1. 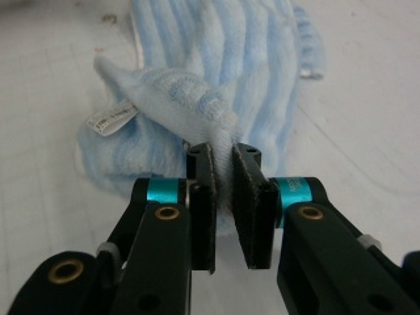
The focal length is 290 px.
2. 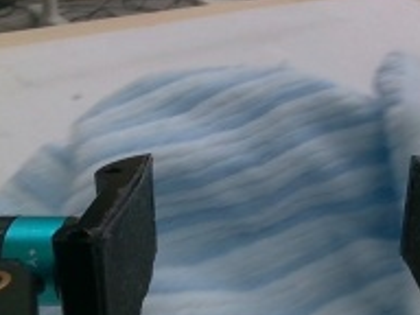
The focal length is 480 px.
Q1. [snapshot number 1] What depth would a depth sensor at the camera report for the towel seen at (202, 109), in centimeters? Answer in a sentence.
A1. The towel seen at (202, 109) appears at a camera distance of 14.3 cm.

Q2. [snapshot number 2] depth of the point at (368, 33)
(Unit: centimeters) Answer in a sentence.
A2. The scene depth at the point at (368, 33) is 49.6 cm.

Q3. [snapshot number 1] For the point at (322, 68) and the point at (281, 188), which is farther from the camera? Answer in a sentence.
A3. Comparing the point at (281, 188) and the point at (322, 68), the more distant object is the point at (322, 68).

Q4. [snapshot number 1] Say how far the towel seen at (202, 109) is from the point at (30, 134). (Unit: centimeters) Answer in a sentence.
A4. A straight line from the towel seen at (202, 109) to the point at (30, 134) would be 14.2 cm long.

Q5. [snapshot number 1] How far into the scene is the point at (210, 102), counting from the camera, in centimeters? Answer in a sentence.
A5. The estimated depth of the point at (210, 102) from the camera is 14.4 cm.

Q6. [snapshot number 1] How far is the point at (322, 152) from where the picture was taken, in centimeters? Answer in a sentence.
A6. The point at (322, 152) appears at a camera distance of 20.7 cm.

